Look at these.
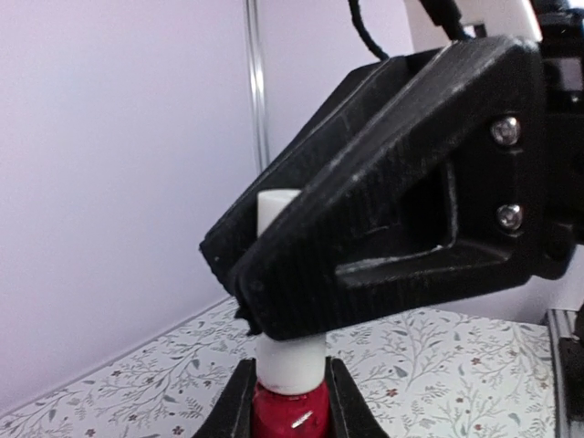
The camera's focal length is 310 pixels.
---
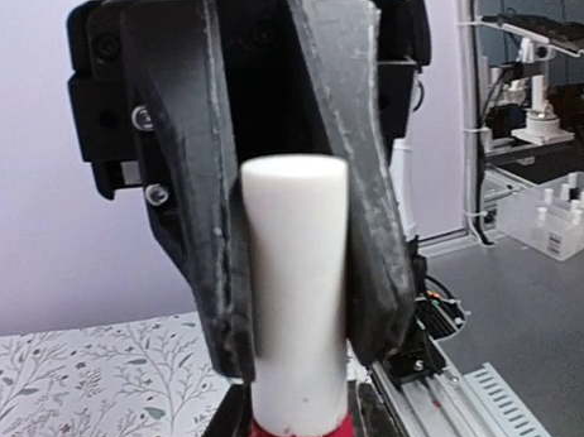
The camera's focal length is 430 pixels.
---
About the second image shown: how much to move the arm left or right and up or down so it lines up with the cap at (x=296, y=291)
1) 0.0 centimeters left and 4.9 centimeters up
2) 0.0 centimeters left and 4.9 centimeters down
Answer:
1
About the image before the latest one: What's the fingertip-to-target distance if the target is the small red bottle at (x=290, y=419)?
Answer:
3.3 centimeters
